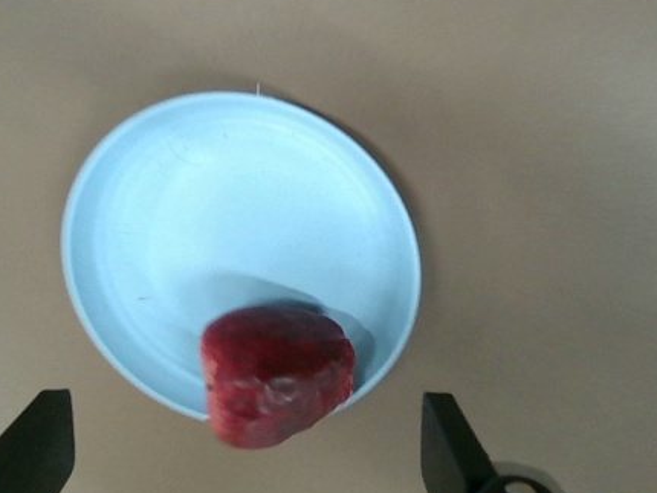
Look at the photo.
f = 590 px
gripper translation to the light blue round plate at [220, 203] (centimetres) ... 2.5 to the left / 4.7 up / 16.9 forward
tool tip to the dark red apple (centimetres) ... 14.0
